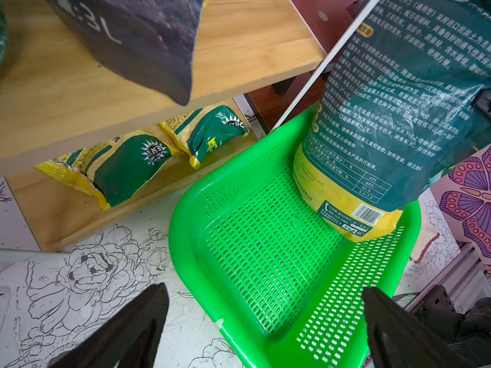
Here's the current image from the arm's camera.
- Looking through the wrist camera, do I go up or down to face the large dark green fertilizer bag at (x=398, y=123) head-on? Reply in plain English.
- Up in the wrist-cam view.
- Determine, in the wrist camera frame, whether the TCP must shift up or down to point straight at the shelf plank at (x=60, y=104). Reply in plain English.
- Up from the camera's view.
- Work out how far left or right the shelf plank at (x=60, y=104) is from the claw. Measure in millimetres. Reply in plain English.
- 99 millimeters to the left, roughly.
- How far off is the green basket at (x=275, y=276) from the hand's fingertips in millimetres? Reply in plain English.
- approx 245 millimeters
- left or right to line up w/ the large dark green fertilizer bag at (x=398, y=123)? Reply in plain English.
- Should be right.
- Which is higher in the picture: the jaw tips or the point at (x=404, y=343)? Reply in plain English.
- In the picture, the jaw tips appear higher than the point at (x=404, y=343).
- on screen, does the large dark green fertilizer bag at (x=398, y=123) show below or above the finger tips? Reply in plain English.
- In the photo, the large dark green fertilizer bag at (x=398, y=123) is above the finger tips.
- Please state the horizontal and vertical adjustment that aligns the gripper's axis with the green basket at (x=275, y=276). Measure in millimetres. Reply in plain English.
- Move the gripper 16 millimeters to the right and 183 millimeters down.
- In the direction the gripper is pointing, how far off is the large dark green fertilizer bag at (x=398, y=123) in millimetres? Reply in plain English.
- Approx. 164 millimeters.
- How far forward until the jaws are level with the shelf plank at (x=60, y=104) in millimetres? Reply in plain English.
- Roughly 42 millimeters.
